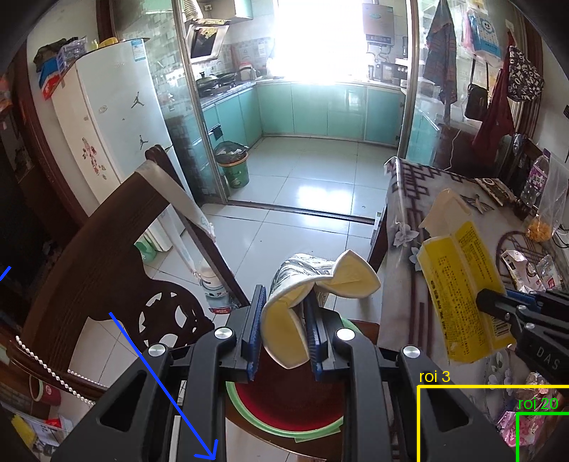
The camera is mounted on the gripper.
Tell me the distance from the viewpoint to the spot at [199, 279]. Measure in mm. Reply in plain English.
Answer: It's 545 mm away.
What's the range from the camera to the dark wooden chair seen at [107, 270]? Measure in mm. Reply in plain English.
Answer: About 238 mm.
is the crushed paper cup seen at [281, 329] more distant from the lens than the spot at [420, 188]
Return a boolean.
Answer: false
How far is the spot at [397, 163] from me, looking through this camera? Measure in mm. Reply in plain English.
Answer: About 555 mm from the camera.
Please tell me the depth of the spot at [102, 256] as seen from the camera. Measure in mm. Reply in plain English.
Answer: Roughly 231 mm.
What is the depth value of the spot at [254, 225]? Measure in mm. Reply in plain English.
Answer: It's roughly 1523 mm from the lens.
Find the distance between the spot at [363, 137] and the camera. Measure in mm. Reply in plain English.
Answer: 2222 mm or so.
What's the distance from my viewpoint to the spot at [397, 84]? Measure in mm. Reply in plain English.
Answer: It's roughly 1779 mm from the lens.
